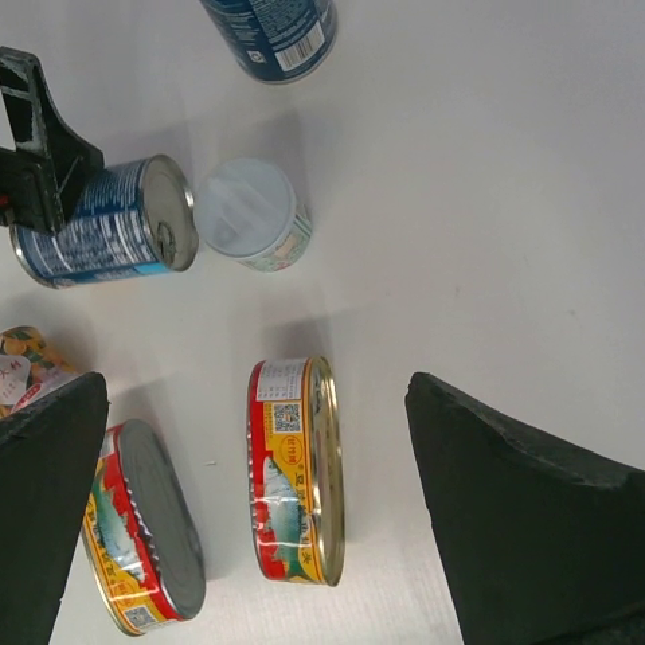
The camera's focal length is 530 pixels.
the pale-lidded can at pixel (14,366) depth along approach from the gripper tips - 14.3 cm.
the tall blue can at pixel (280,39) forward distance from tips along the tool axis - 29.0 cm.
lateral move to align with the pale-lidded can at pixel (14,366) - Left 18.5 cm.
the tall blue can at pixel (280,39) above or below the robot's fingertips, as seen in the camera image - Above.
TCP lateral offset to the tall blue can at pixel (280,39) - Right 1.6 cm.
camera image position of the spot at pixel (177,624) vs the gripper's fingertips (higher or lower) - Lower.
